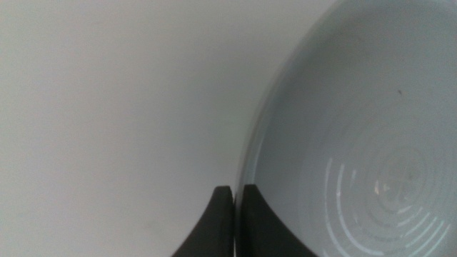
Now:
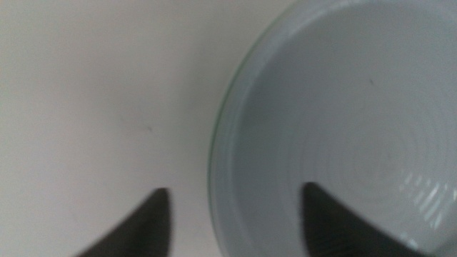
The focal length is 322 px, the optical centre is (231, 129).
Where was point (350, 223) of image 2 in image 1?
on the gripper
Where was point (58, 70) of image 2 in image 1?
[181, 96]
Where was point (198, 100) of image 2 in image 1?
[249, 120]
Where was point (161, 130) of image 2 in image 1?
[228, 134]
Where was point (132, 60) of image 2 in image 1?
[218, 95]
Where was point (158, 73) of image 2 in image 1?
[230, 103]
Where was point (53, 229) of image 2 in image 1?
[164, 182]
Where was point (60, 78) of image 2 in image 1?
[182, 100]
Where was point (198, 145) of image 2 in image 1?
[246, 145]
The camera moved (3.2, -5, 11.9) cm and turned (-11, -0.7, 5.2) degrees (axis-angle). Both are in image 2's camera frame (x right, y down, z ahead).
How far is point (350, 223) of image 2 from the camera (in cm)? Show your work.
Same point in image 1: it moves with the camera, so can't triangulate
Depth by eye ~ 8.6 cm
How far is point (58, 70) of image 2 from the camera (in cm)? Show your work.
Same point in image 1: (181, 96)
Lens distortion: small
Corrected for the turn = (181, 96) rotated by (11, 0.7, -5.2) degrees = (177, 36)
Disparity in x = 177 - 58 = 119 px
Pixels from centre = 177 - 231 = -54 px
Depth = (focal length * move right - pixels from centre * move ahead) / disparity = (322 * 3.2 - (-54) * 11.9) / 119 = (1030.4 - (-642.6)) / 119 = 1673 / 119 = 14.1 cm
